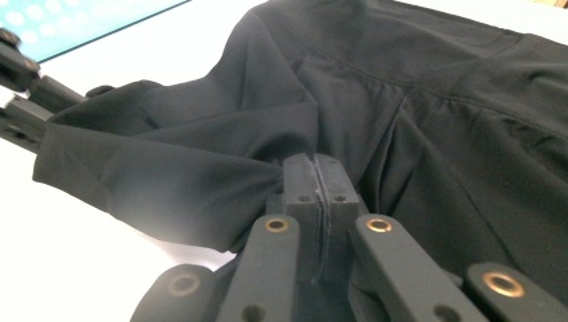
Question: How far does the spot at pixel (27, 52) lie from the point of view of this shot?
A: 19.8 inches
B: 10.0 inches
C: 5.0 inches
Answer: B

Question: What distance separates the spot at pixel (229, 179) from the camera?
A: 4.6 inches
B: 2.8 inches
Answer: A

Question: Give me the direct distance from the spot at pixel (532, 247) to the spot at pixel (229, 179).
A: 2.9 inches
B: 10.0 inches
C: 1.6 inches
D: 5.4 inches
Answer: D

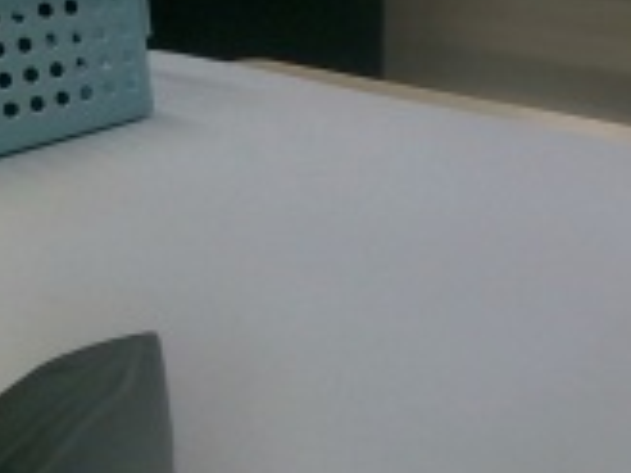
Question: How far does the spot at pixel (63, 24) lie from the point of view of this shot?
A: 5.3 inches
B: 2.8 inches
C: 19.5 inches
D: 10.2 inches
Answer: C

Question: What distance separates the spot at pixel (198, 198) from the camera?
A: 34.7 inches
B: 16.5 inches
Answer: B

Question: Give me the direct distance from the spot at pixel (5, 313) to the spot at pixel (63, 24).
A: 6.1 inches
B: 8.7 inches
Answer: B

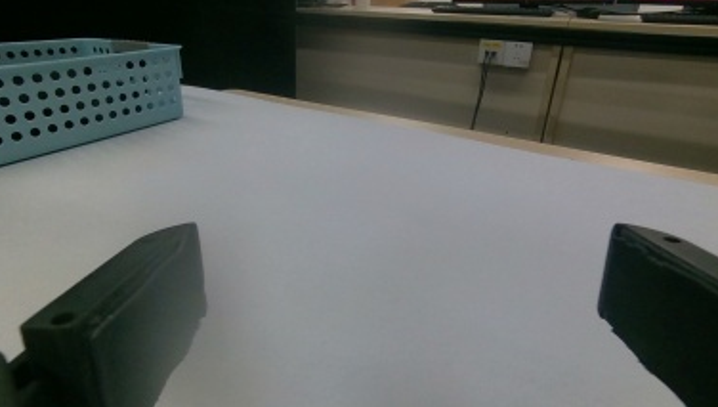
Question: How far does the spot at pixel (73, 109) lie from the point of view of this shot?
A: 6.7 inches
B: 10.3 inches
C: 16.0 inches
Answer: C

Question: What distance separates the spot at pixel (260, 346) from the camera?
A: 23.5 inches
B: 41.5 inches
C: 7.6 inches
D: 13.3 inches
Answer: C

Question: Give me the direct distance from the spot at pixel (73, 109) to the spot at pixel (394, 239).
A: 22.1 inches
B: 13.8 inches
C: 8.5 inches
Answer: B

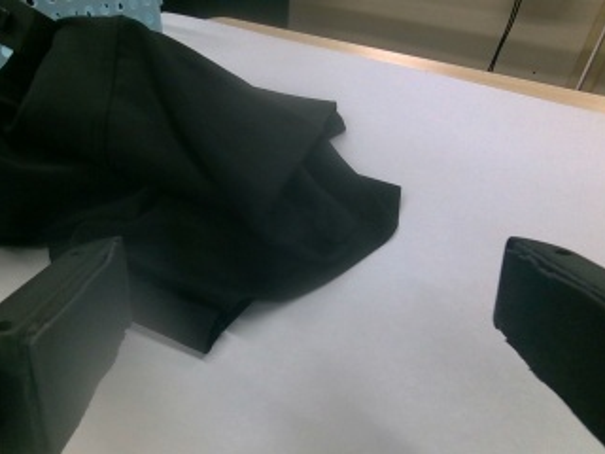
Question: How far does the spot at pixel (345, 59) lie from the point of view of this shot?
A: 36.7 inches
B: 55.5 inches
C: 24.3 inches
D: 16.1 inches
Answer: D

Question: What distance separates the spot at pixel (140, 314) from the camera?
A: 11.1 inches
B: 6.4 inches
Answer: B

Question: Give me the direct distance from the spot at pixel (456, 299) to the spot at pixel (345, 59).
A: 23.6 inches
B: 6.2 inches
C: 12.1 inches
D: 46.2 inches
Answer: C

